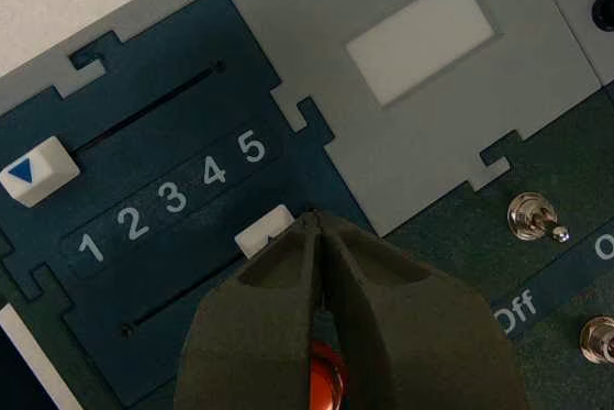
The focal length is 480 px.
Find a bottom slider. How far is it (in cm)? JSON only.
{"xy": [264, 228], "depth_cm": 14.8}
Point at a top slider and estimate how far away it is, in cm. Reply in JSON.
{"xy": [37, 172], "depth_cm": 13.2}
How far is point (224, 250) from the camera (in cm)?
15.2
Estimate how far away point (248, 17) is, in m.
0.154
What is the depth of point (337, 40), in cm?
15.8
